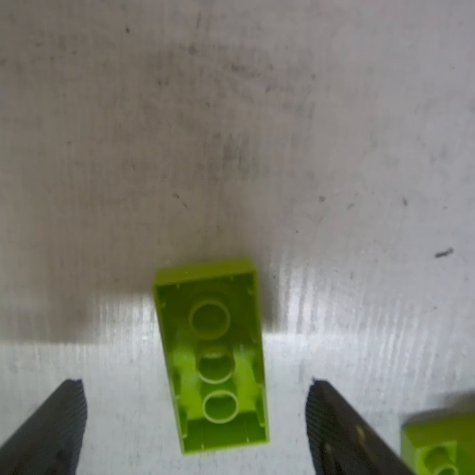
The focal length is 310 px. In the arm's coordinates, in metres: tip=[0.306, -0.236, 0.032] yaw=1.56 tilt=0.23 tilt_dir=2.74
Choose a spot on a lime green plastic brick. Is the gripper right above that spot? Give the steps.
Lime green plastic brick: at (210, 358)
Going straight down, the gripper lands at: (193, 377)
Offset right in the image ≈ 0.005 m
Offset up in the image ≈ 0.007 m
Image right, in the arm's axes = (cos(yaw), sin(yaw)) = (cos(1.56), sin(1.56)) = (0.011, 1.000)
Image up, in the arm's axes = (-sin(yaw), cos(yaw)) = (-1.000, 0.011)
Move = offset right × image right + offset up × image up = 0.005 × (0.011, 1.000) + 0.007 × (-1.000, 0.011) = (-0.007, 0.005) m
Target = tip + move = (0.306, -0.236) + (-0.007, 0.005) = (0.299, -0.231) m
Distance to move = √((-0.007)² + 0.005²) = 0.009 m
Lined up (within 0.02 m)? 0.009 < 0.02, so yes
